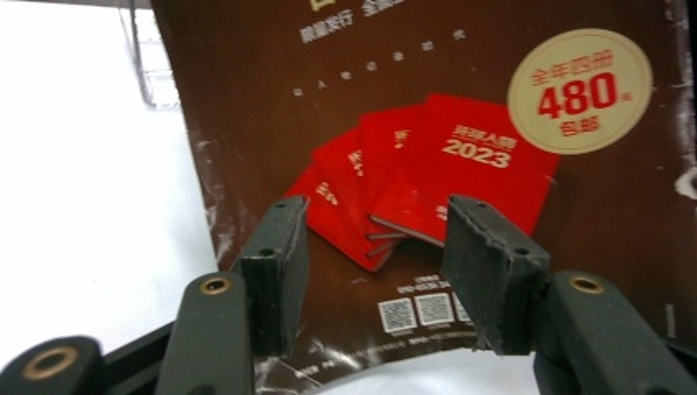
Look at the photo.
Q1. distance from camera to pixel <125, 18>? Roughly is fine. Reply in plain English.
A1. The camera is 0.34 meters from pixel <125, 18>.

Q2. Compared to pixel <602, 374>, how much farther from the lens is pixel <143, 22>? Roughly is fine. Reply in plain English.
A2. About 0.30 meters.

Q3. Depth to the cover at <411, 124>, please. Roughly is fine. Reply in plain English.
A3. About 0.17 meters from the camera.

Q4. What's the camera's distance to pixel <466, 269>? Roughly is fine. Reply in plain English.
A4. Somewhere near 0.09 meters.

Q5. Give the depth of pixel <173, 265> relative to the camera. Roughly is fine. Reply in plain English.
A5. That's 0.20 meters.

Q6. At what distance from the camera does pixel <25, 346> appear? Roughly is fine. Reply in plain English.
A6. 0.16 meters from the camera.

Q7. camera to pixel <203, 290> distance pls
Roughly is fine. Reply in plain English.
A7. About 0.07 meters.

